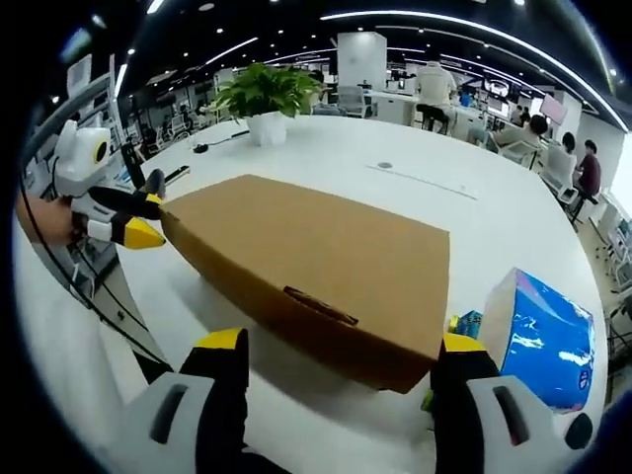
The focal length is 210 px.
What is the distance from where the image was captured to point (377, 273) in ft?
0.418

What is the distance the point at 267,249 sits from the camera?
0.141m

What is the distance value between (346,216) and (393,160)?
43.9 cm

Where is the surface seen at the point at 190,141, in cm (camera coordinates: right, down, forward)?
(-96.1, -66.9, 103.9)

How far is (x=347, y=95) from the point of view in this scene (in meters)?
2.604

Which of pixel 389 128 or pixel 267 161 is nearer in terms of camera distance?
pixel 267 161

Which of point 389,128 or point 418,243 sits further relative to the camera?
point 389,128

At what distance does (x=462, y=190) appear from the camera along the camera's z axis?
0.432 meters

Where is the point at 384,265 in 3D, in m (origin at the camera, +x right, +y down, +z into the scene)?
(0.034, 0.016, 0.135)

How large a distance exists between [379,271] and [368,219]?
0.070m

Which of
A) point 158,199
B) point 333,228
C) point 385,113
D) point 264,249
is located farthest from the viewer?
point 385,113

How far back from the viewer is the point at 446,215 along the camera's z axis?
358 millimetres

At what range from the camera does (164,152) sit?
100.0 centimetres

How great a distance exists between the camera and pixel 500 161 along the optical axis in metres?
0.639

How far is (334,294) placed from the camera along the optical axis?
11.1 cm

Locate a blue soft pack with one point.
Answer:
(542, 341)

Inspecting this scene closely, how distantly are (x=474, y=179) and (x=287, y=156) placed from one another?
0.561 meters

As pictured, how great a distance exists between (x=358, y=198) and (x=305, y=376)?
32.3 cm
